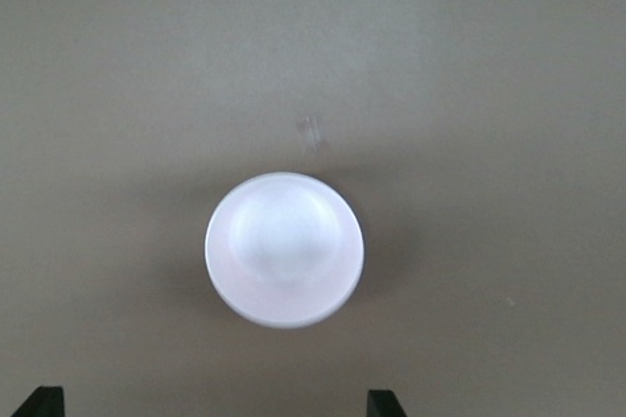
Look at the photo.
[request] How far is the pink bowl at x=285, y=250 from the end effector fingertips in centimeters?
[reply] 26.8
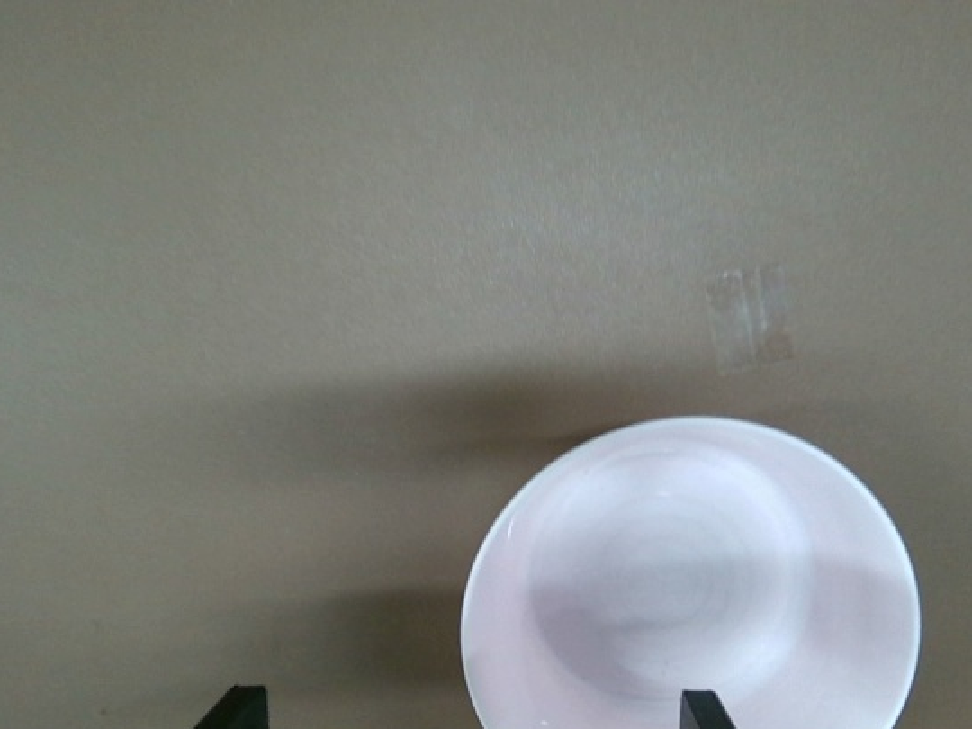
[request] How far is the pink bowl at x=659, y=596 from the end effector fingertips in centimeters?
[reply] 8.5
